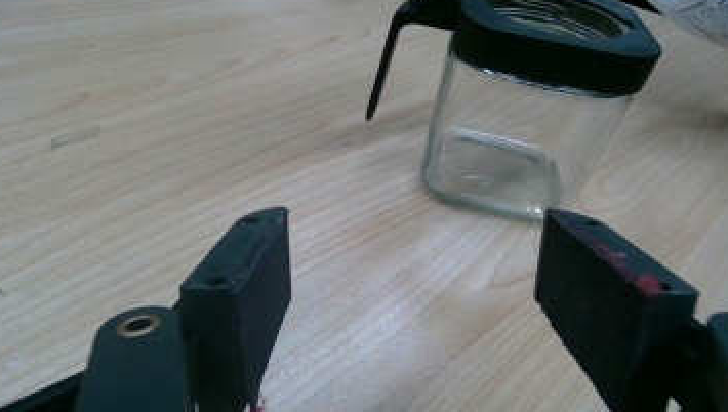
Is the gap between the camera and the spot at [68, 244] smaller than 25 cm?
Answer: Yes.
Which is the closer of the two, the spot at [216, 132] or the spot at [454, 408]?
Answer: The spot at [454, 408] sits closer.
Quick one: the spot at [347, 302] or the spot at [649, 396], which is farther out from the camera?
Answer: I think the spot at [347, 302].
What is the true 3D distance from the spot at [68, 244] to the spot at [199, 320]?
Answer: They're about 12.7 cm apart.
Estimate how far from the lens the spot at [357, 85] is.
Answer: Looks like 28.5 cm.
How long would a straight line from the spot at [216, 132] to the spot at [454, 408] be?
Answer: Best guess: 17.2 cm.
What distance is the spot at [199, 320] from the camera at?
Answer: About 6.9 cm.
